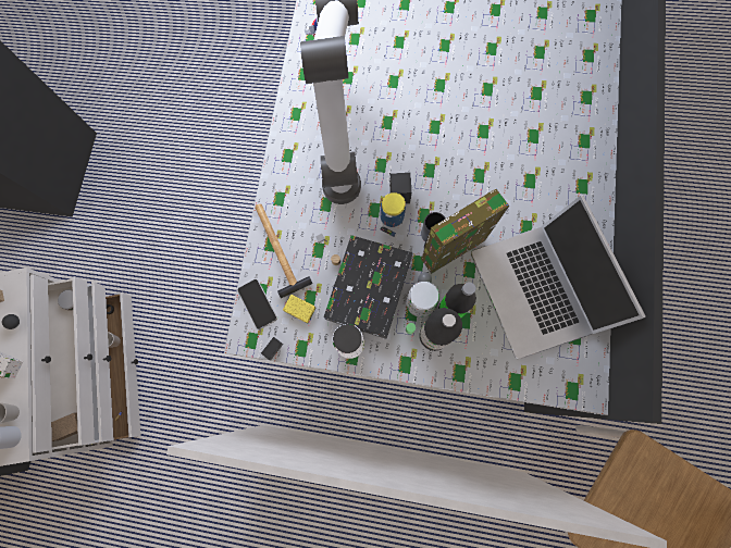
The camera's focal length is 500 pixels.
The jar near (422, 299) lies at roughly 1.4 m from the camera.
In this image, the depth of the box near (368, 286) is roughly 1.5 m.
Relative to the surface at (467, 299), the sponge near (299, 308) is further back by 0.2 m.
